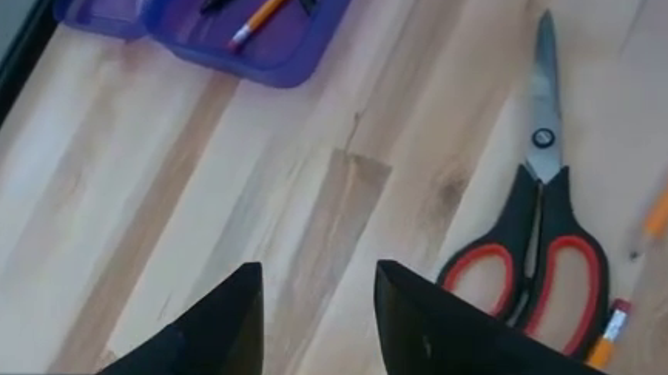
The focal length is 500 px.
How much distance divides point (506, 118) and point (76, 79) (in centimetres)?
34.7

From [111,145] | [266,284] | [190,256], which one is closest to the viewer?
[266,284]

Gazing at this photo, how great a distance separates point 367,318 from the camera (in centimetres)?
27.7

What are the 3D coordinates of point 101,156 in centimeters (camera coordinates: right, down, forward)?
(-18.4, -2.4, 37.7)

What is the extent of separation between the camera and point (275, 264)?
11.96 inches

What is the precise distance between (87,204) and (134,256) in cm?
6.8

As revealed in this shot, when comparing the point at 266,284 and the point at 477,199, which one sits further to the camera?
the point at 266,284

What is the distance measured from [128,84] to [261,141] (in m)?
0.14

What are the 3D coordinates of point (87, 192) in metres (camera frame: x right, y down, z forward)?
(-0.193, 0.004, 0.370)

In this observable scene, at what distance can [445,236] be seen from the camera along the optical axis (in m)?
0.28

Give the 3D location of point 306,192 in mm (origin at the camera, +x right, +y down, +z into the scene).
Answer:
(-18, 3, 314)

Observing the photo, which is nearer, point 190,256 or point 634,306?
point 634,306

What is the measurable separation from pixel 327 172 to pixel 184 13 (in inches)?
7.21

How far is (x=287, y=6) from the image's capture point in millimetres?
362

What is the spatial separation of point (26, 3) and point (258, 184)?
0.33 m

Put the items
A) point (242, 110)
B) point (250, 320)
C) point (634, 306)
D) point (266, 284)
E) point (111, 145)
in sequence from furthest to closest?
1. point (111, 145)
2. point (242, 110)
3. point (266, 284)
4. point (634, 306)
5. point (250, 320)

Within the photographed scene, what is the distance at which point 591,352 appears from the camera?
0.791ft

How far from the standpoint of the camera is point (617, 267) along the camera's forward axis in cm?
25.2

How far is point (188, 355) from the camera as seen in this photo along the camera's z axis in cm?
6.3

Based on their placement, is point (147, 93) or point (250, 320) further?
point (147, 93)

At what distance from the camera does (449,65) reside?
31.1 centimetres

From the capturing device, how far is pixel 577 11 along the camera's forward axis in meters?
0.30
